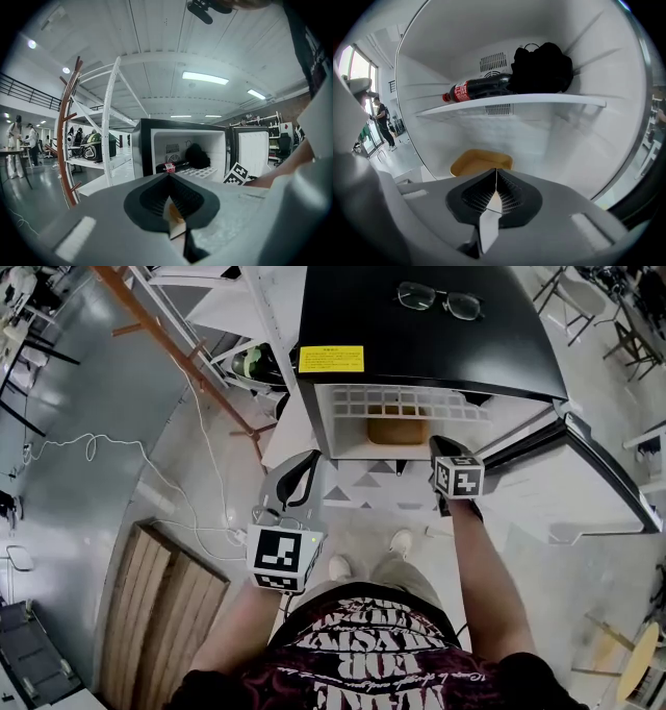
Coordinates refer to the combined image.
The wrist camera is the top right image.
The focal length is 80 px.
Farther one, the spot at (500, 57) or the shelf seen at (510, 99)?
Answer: spot at (500, 57)
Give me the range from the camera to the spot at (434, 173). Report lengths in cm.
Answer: 21.1
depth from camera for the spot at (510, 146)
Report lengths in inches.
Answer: 11.4
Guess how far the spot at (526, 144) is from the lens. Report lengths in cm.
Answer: 26.0
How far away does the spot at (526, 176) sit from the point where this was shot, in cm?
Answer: 8.2
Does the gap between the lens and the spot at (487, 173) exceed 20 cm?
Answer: no
